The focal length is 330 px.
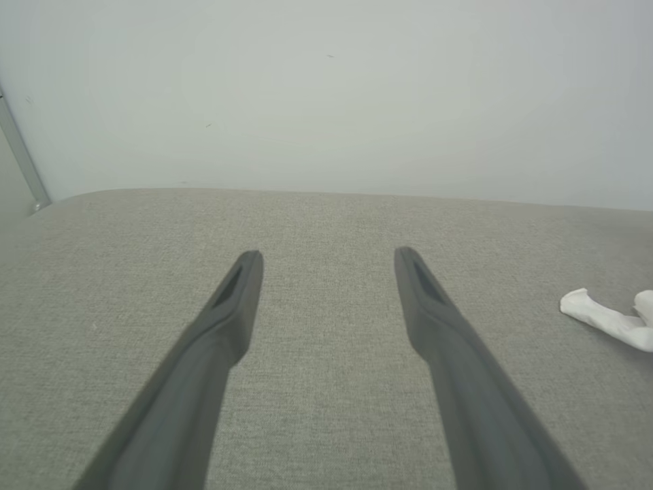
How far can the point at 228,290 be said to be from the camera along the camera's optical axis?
8.9cm

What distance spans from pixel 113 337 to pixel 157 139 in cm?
46.0

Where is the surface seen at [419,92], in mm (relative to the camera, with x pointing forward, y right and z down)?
(543, 155, -254)

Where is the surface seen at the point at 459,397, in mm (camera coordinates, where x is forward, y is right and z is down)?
(63, 25, 29)

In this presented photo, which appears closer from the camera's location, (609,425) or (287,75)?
(609,425)

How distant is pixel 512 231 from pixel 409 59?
1.059 feet

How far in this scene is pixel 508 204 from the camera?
17.85 inches

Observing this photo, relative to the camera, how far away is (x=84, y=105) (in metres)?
0.570

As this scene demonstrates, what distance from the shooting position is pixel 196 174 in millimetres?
635

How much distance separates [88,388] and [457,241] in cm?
33.6

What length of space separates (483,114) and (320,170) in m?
0.304

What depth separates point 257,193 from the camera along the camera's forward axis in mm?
472

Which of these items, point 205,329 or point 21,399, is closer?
point 205,329

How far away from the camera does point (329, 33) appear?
19.76 inches

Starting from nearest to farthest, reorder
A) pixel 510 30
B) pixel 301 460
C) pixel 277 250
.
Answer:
pixel 301 460
pixel 277 250
pixel 510 30

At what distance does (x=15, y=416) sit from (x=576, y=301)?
1.312ft

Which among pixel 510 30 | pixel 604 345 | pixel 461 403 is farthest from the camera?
pixel 510 30

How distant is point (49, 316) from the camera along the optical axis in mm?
263

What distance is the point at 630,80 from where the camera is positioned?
1.704 ft

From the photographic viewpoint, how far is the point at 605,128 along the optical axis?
565mm

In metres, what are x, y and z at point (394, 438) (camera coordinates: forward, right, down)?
(0.192, 0.039, 0.112)

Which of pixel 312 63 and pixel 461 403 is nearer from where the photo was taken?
pixel 461 403

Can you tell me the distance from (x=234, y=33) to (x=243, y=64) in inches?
1.80
